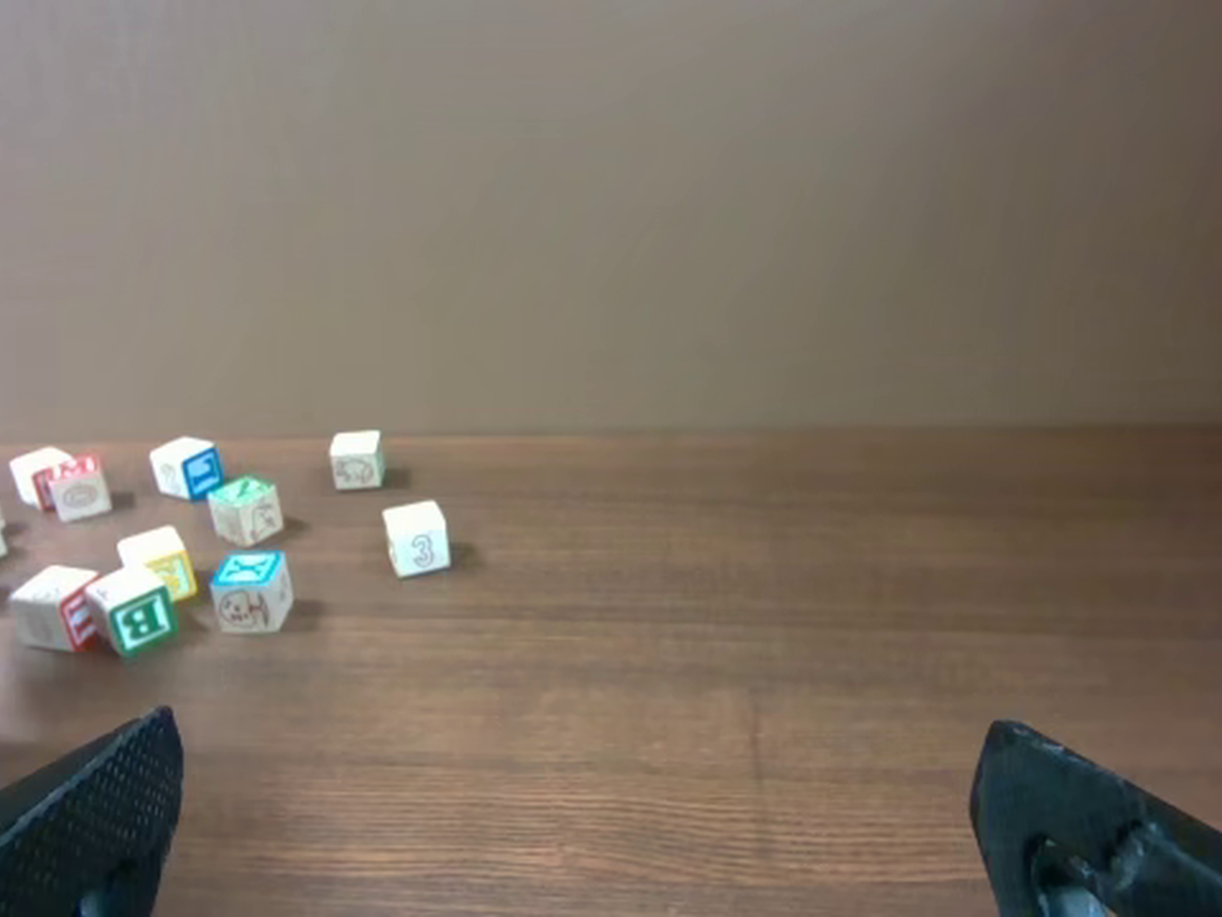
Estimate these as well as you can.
[request] With the gripper opened to 17 millimetres, will the baseball cube at [255, 576] fit between the fingers? (Y/N)
[reply] N
